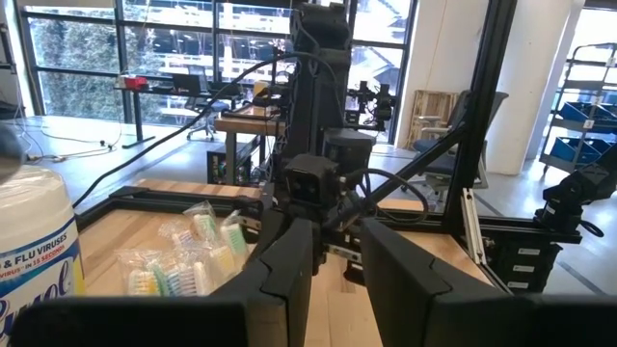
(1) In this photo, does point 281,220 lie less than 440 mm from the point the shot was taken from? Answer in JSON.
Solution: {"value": true}
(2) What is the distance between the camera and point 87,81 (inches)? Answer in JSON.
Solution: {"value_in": 175.4}
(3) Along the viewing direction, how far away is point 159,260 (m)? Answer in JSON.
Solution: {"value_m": 0.206}
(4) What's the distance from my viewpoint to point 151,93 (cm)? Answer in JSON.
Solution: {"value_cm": 394.1}
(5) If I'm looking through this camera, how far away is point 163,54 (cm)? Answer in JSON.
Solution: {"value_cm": 431.0}
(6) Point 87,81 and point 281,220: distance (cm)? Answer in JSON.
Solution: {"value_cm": 540.7}
